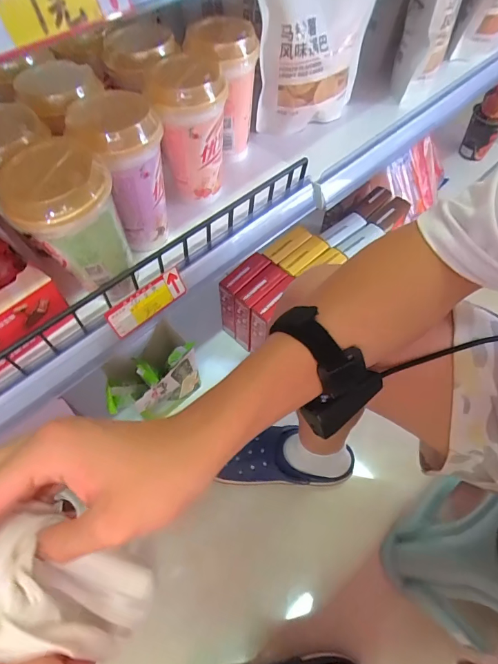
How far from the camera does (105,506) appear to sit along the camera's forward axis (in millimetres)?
209

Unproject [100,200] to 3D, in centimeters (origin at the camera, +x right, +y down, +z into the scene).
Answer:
(-12.1, -10.7, 31.4)

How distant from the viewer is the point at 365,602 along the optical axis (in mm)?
789

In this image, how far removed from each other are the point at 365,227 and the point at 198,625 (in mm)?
834

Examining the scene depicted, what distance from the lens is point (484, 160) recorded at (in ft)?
3.554

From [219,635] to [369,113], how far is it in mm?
982

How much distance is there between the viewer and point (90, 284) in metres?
0.363

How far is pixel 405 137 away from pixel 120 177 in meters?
0.452

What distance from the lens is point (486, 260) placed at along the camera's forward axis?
279mm

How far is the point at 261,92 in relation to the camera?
0.514 metres

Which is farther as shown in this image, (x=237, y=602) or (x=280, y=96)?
(x=237, y=602)

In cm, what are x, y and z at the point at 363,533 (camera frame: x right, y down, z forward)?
(24.7, 43.2, 83.0)

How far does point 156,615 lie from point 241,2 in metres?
1.017

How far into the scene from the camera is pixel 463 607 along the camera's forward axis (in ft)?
1.873

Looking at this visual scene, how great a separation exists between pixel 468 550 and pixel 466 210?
0.499m

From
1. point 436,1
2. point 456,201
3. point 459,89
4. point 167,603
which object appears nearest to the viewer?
point 456,201

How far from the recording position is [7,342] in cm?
33.5

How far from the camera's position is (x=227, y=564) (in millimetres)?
812

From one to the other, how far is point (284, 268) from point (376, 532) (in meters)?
0.598

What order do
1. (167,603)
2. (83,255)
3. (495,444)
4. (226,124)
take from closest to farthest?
(83,255) → (495,444) → (226,124) → (167,603)

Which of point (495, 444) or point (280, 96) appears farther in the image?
point (280, 96)

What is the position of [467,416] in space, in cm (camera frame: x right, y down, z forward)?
(20.9, 8.1, 36.9)

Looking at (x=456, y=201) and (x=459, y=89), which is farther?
(x=459, y=89)
